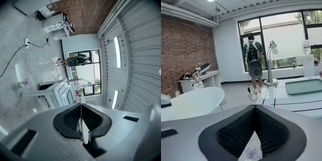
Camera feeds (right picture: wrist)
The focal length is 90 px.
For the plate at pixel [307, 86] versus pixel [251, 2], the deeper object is pixel [251, 2].
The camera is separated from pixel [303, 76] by 2.60 m.
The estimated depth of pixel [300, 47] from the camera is 2.68 m.
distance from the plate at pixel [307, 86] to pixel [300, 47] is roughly 2.95 m
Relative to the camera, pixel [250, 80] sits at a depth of 3.58 m.
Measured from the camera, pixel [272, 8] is 2.36 m away.
